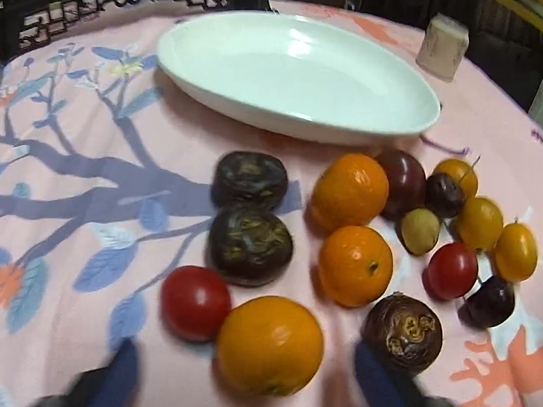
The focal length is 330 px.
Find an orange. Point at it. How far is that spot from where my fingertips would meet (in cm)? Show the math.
Where the fingertips would meet: at (243, 338), depth ≈ 13.1 cm
Orange: at (269, 346), depth ≈ 10.5 cm
Ahead = object depth - fingertip depth = 10.5 - 13.1 = -2.6 cm
Right of the fingertips ≈ 0.9 cm
Down from the fingertips ≈ -0.4 cm
Straight-line distance = √(ahead² + right² + down²) = √((-2.6)² + 0.9² + (-0.4)²) = 2.8 cm
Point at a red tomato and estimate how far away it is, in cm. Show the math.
Position in the image: (195, 296)
Edges: (196, 266), (196, 341)
Size in the image = 341 - 266 = 75 px
True size ≈ 3.1 cm
Distance from the camera = focal length · true size / size in the image = 330 · 3.1 / 75 = 13.6 cm
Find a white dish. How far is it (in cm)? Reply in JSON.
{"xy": [302, 77], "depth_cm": 27.2}
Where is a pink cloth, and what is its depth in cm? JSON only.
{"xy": [21, 234], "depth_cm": 15.7}
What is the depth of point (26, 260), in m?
0.15
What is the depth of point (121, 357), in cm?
9.6
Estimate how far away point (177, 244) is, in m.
0.16
